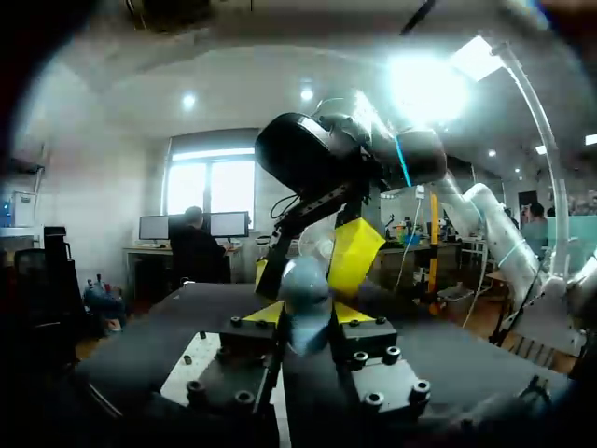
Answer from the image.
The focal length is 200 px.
**Question:** What's the distance from my viewpoint to the point at column 292, row 59 in meters?
**Answer:** 1.41 m.

**Question:** Which of the point at column 187, row 103 and the point at column 231, row 152 is the camera farther from?
**Answer:** The point at column 231, row 152.

**Question:** How far off is the point at column 380, row 292 from whoever took this picture in meters?
**Answer:** 0.53 m.

**Question:** How long would a straight line from the point at column 292, row 59 to the point at column 191, row 303 be in meters?
**Answer:** 2.12 m.

**Question:** Depth to the point at column 191, row 303, please. Measure in meters.
**Answer:** 0.44 m.

**Question:** Report the point-to-point distance between the point at column 138, row 224 and the point at column 187, row 103. Measure in meters.
**Answer:** 1.94 m.

